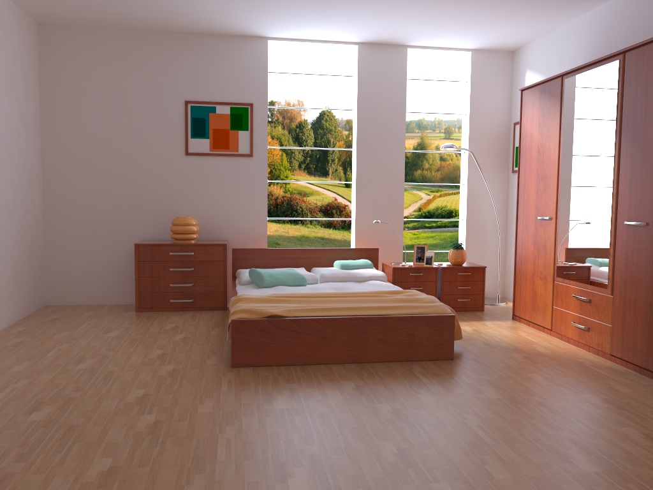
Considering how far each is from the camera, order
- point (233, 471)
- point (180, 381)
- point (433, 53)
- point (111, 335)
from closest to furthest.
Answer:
point (233, 471), point (180, 381), point (111, 335), point (433, 53)

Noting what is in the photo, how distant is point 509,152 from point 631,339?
2.94 metres

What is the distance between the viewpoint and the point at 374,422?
2615 mm

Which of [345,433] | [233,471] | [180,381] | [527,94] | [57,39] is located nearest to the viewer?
[233,471]

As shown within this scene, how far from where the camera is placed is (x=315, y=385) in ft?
10.3

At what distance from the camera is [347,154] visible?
778 centimetres

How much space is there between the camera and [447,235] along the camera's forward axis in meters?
7.81

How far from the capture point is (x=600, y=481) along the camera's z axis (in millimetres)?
2087

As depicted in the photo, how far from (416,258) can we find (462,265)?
427 millimetres

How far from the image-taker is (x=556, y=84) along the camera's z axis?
4.29m

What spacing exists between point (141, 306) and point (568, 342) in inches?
140

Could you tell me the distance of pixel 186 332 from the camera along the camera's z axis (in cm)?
433

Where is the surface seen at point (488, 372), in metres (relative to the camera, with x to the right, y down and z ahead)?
(0.98, 0.77, 3.41)

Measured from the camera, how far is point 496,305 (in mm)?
5612

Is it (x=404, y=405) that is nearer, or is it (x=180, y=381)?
(x=404, y=405)

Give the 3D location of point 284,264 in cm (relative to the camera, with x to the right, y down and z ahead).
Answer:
(-40, 19, 543)

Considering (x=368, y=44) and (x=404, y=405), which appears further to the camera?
(x=368, y=44)

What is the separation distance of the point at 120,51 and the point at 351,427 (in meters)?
4.30

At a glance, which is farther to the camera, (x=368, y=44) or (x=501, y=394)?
(x=368, y=44)

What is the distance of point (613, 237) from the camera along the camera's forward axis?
3.65 m

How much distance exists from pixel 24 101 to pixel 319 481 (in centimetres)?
430

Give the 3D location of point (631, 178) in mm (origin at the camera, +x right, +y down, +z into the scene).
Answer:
(1880, -407, 3484)

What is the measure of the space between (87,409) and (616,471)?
234 centimetres
